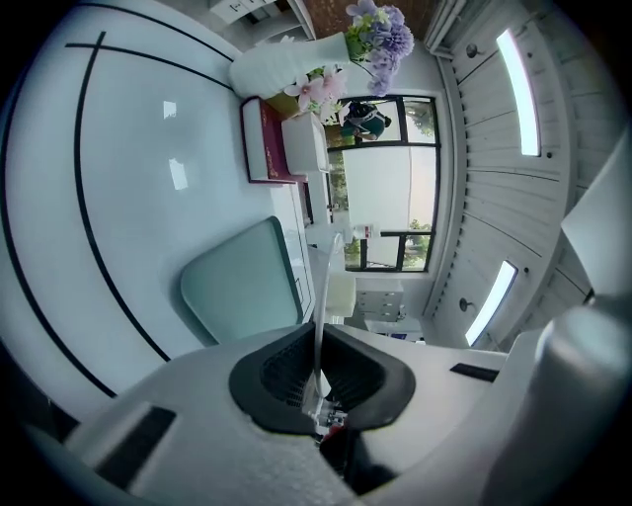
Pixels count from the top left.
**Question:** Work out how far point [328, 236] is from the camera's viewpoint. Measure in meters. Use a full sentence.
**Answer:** The camera sees point [328, 236] at a depth of 2.58 m.

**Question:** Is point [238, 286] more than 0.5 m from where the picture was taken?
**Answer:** Nope.

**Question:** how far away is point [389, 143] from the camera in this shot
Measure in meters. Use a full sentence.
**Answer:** The estimated depth of point [389, 143] from the camera is 2.19 m.

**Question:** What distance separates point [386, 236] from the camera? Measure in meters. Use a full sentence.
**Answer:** The camera sees point [386, 236] at a depth of 2.97 m.

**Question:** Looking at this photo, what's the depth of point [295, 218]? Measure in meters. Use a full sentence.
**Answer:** The camera's distance to point [295, 218] comes out to 0.45 m.

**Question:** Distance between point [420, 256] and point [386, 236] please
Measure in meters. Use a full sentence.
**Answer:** The estimated distance from point [386, 236] to point [420, 256] is 0.96 m.

